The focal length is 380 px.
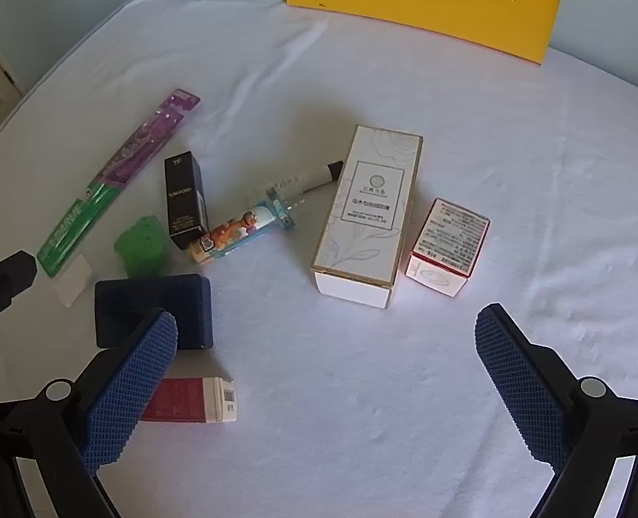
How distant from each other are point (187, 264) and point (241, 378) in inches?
3.80

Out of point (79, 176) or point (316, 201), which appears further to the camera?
point (79, 176)

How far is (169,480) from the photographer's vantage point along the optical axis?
8.40 inches

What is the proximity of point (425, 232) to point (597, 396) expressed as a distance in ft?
0.539

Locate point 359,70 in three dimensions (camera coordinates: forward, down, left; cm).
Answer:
(34.0, -18.7, -4.0)

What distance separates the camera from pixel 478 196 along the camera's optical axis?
0.272m

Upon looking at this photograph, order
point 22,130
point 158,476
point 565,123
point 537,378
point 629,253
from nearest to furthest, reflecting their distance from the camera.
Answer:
point 537,378, point 158,476, point 629,253, point 565,123, point 22,130

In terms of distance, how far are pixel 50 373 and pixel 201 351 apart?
0.149m

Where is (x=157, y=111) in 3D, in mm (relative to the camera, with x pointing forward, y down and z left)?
(335, -145, 165)

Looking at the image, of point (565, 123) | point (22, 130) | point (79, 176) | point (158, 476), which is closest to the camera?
point (158, 476)

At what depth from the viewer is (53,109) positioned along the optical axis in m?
0.387

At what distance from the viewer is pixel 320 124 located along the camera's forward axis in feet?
1.034

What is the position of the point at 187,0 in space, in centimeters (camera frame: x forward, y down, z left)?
(45.0, -38.6, 20.7)

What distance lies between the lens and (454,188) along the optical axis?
0.908 ft

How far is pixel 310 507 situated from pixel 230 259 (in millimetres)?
184

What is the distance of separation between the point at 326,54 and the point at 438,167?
18.1cm

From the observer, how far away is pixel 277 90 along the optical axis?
33.9 cm

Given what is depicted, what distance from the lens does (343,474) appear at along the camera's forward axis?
209mm

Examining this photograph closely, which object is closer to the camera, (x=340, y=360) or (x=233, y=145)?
(x=340, y=360)

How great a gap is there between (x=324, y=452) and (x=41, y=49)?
156.1cm

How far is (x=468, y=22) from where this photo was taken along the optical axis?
0.327 m

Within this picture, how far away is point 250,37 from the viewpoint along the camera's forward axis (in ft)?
1.259
